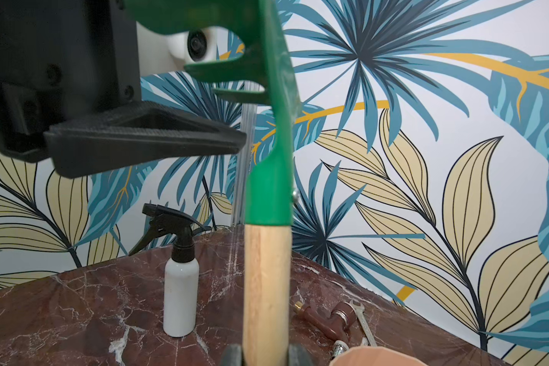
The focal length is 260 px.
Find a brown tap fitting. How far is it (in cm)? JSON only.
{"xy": [332, 325], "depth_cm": 42.8}
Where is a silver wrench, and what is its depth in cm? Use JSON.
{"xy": [363, 323], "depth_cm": 46.7}
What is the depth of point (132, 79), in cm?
14.4
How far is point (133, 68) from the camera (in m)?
0.14
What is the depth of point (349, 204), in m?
0.62
